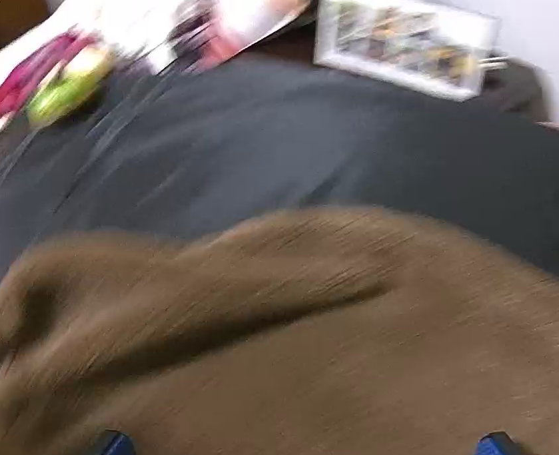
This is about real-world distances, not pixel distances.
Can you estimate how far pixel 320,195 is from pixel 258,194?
My estimate is 3.2 centimetres.
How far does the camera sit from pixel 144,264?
Looks like 13.5 centimetres.
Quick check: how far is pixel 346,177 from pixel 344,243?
Close to 7.7 centimetres.
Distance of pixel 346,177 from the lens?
Approximately 21.3 centimetres.
